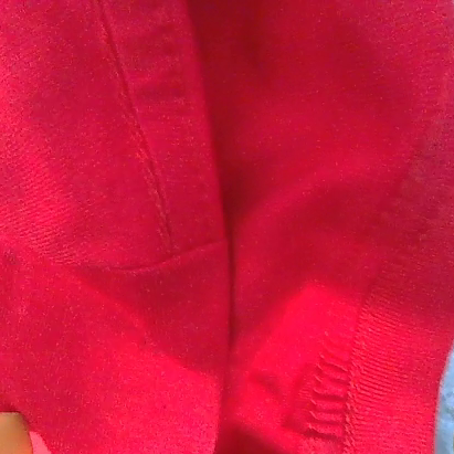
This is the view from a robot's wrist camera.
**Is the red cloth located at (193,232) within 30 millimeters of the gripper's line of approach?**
No.

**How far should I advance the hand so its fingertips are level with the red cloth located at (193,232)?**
~13 millimeters.

